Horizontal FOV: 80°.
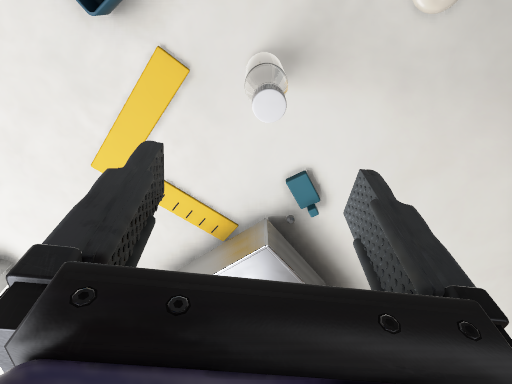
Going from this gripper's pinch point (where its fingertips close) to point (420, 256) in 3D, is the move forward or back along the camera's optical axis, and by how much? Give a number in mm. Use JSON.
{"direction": "back", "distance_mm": 55}

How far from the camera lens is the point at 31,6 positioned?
0.982 ft

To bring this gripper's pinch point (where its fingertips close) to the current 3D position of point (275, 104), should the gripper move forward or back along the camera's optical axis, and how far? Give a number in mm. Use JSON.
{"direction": "forward", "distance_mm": 70}

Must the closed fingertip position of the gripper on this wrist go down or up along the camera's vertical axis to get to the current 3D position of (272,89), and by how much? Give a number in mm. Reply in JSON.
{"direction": "up", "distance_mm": 68}

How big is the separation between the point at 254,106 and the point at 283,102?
21mm

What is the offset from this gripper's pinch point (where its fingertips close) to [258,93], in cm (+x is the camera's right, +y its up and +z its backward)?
(0.0, 6.5, -6.5)

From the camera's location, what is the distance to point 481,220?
44.8 cm

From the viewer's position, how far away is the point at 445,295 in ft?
0.28

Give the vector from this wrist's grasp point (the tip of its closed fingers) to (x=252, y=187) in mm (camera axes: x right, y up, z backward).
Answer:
(-7, 0, -260)

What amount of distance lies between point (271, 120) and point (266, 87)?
24mm

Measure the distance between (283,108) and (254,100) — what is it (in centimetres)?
2.2

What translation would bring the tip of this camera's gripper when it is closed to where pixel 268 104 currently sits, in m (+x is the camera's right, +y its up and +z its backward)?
(0.007, 0.058, -0.070)

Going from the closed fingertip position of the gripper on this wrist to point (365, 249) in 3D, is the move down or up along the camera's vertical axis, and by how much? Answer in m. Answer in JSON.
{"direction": "down", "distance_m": 0.031}

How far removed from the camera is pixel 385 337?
0.196 ft

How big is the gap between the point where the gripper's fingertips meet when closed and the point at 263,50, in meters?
0.22

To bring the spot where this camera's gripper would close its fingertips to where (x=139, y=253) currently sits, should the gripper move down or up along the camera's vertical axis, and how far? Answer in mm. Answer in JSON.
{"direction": "down", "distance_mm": 29}

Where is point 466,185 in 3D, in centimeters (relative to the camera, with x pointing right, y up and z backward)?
(28.8, 0.9, -41.5)

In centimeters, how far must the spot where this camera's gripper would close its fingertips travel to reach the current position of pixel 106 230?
8.2

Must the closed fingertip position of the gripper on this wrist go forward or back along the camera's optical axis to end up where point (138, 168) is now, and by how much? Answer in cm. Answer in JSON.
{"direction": "back", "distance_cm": 3.5}

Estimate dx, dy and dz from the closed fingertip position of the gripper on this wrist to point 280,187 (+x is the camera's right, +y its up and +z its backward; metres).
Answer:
(0.031, 0.000, -0.260)
